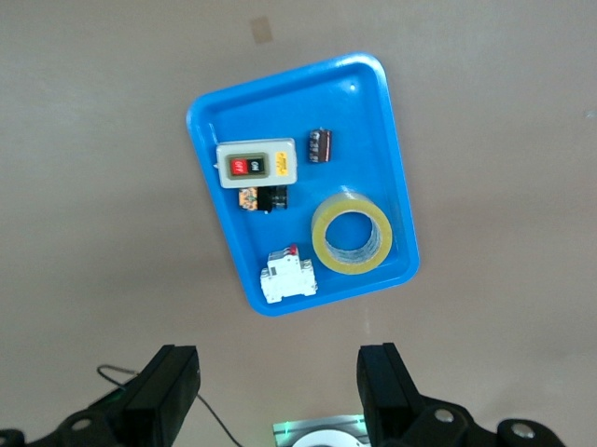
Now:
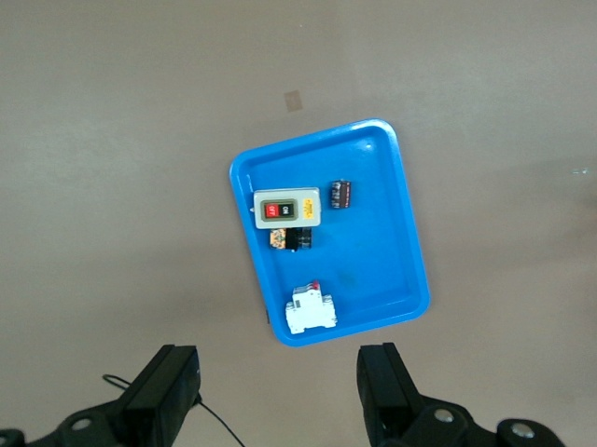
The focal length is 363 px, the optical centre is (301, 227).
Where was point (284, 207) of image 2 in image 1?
[254, 162]
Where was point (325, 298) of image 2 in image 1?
[303, 264]
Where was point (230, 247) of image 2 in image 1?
[195, 209]
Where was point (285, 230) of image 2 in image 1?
[256, 189]
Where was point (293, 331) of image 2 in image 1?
[269, 301]
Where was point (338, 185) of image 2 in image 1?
[316, 135]
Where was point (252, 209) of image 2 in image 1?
[216, 166]
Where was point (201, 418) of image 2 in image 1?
hidden
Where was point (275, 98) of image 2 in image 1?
[238, 26]
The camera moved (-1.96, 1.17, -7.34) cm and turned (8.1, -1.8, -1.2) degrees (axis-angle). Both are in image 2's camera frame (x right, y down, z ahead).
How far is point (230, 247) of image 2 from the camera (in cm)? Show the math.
Same point in image 1: (195, 209)
Lens distortion: small
Without the rotation = (195, 209) rotated by (-8.1, 1.8, 1.2) degrees = (207, 258)
Disparity in x = 207 - 230 = -23 px
Pixels from centre = 207 - 301 = -94 px
Depth = (focal length * move right - pixels from centre * move ahead) / disparity = (363 * (-1.96) - (-94) * (-7.34)) / (-23) = (-711.48 - 689.96) / (-23) = -1401.44 / (-23) = 60.9 cm
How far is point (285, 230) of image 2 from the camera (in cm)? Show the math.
Same point in image 1: (256, 189)
Lens distortion: small
Without the rotation = (256, 189) rotated by (-8.1, 1.8, 1.2) degrees = (268, 240)
Disparity in x = 268 - 285 = -17 px
Pixels from centre = 268 - 301 = -33 px
Depth = (focal length * move right - pixels from centre * move ahead) / disparity = (363 * (-1.96) - (-33) * (-7.34)) / (-17) = (-711.48 - 242.22) / (-17) = -953.7 / (-17) = 56.1 cm
